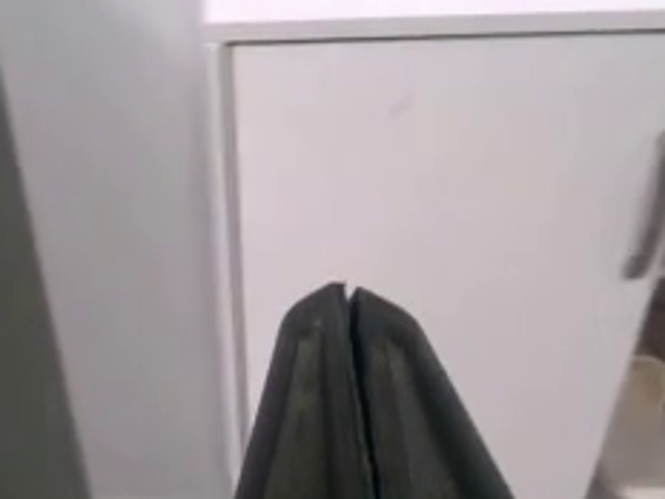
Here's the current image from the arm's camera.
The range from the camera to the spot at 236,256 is 52.8 cm.
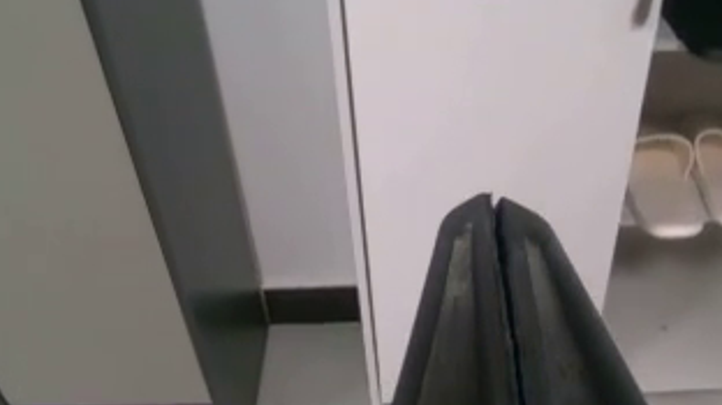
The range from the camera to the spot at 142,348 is 84.3 cm.
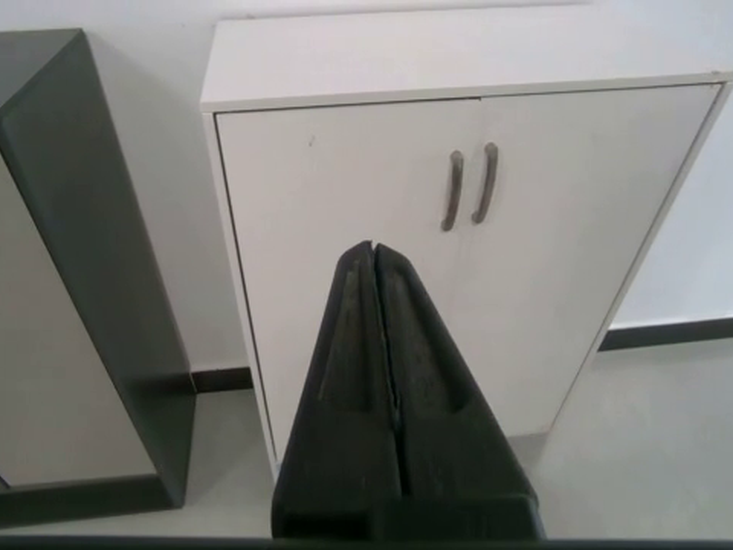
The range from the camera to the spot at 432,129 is 48.4 cm.
